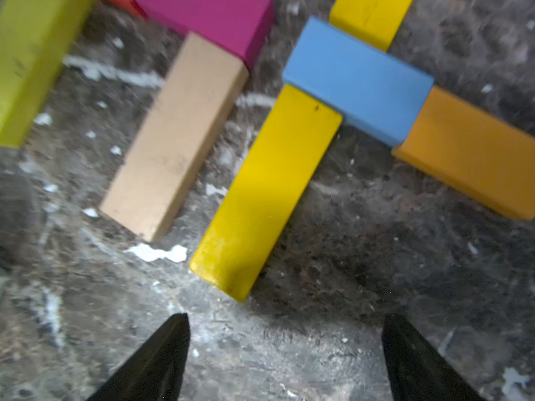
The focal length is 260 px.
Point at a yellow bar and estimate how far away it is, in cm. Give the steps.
Pixel: (301, 125)
Edges: (214, 285), (315, 100)
Size in the image = √((315 - 214)² + (285 - 100)²) = 211 px
Actual size ≈ 8.9 cm
Distance = focal length · actual size / size in the image = 260 · 8.9 / 211 = 11.0 cm
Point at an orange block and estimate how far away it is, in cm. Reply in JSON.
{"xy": [464, 147], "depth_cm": 10.8}
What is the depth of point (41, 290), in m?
0.138
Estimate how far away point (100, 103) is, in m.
0.137
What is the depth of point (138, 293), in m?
0.134
